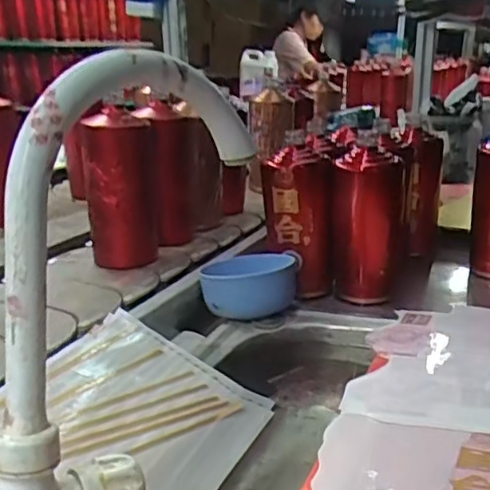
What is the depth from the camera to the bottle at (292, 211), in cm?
78.1
